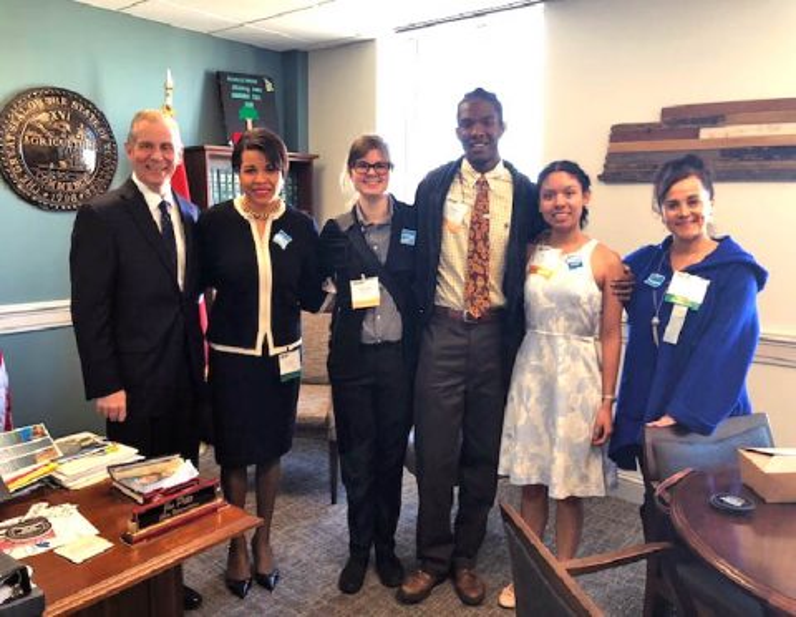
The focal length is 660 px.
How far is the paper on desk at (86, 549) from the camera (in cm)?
139.9
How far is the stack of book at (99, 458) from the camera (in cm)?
178.6
